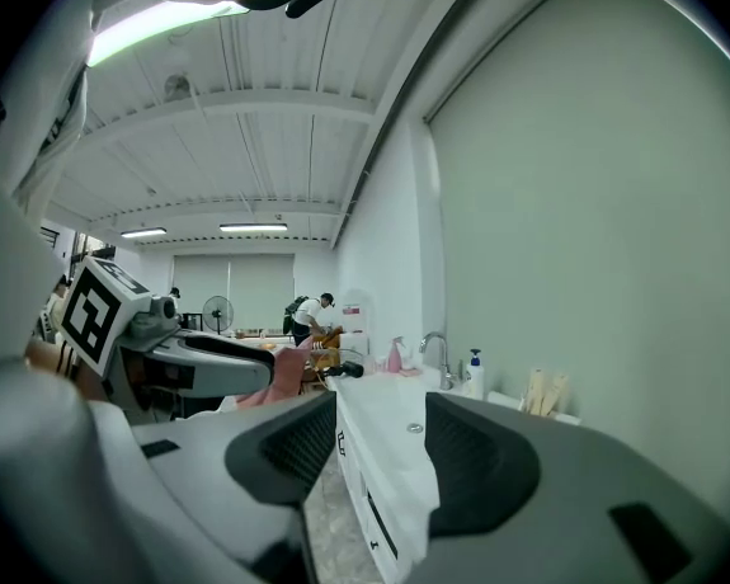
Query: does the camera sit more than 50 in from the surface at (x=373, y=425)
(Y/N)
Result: N
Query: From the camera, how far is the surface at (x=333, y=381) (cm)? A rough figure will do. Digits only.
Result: 87
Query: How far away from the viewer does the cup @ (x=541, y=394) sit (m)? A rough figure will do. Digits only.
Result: 0.35
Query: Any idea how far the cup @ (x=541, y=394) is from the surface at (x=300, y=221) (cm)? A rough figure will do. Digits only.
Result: 433
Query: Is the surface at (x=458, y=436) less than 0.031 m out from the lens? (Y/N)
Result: N
